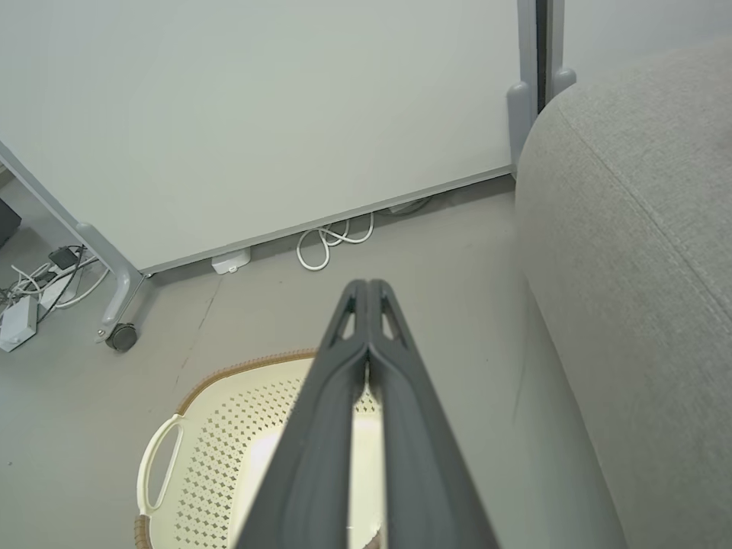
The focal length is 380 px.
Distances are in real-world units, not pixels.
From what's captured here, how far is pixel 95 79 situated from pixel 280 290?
0.512m

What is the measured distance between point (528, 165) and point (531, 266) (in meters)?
0.123

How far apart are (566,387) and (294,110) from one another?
63.8 cm

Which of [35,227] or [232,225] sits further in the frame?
[35,227]

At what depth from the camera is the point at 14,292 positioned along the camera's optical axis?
1222 mm

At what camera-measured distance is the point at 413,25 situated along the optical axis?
58.9cm

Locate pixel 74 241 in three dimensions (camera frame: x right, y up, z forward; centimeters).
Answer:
(-113.2, 12.9, 142.2)

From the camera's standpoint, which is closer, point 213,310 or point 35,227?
point 213,310

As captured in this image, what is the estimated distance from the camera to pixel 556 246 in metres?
0.353

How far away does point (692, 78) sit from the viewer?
29.5cm

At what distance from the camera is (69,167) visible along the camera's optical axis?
0.740 meters

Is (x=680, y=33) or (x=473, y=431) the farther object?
(x=680, y=33)

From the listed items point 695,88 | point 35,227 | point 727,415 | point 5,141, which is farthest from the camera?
point 35,227

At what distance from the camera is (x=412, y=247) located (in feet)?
2.653

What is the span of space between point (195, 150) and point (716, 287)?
79.0 centimetres

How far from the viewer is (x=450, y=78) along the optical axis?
0.648m

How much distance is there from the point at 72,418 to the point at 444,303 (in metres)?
0.808

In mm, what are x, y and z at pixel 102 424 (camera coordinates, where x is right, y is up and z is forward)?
(-526, -299, 732)

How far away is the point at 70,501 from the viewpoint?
0.633m

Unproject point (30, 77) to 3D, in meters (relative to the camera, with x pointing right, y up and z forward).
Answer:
(-0.586, 0.344, 0.619)

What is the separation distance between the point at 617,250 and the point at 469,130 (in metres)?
0.527

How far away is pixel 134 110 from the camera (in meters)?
0.667

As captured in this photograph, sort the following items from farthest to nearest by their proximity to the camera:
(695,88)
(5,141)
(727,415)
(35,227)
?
(35,227), (5,141), (695,88), (727,415)
